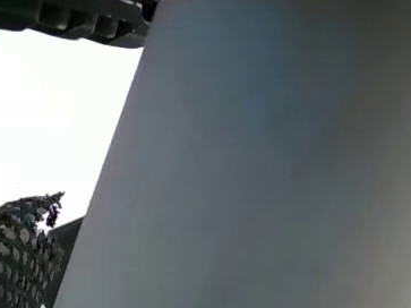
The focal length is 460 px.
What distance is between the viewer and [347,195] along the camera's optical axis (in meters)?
0.059

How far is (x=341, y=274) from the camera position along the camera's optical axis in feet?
0.197

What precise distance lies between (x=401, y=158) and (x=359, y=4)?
0.020 m

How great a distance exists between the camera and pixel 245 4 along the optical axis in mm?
60

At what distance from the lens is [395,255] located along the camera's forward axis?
60mm

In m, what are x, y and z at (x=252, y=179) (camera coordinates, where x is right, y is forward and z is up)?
(0.006, 0.062, -0.003)

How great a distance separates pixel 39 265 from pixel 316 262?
0.045 meters

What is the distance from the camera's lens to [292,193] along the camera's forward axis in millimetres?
61

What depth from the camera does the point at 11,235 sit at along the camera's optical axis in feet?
0.232

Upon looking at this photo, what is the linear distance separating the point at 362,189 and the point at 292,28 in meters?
0.022

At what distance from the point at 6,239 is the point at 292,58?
5.0cm

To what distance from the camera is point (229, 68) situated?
61mm

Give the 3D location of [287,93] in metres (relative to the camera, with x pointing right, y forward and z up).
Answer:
(0.010, 0.060, 0.008)

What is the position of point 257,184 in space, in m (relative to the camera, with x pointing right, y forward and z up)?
(0.007, 0.062, -0.004)

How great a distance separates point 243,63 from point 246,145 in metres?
0.011

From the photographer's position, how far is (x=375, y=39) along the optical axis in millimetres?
57

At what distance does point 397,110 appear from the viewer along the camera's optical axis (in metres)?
0.058
